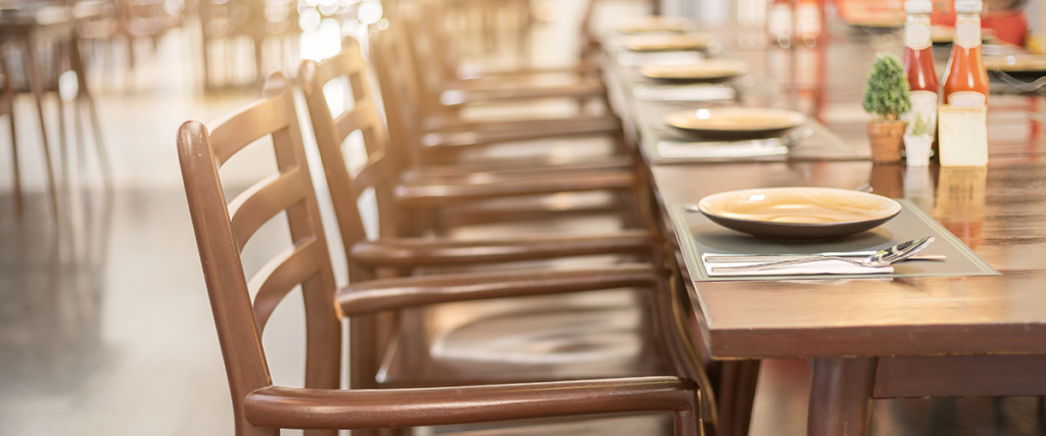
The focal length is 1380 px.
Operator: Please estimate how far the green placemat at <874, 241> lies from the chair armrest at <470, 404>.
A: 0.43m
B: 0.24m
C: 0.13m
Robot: A
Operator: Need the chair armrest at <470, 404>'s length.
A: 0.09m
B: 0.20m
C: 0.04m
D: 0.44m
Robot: D
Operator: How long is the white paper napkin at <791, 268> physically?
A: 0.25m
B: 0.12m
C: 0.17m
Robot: C
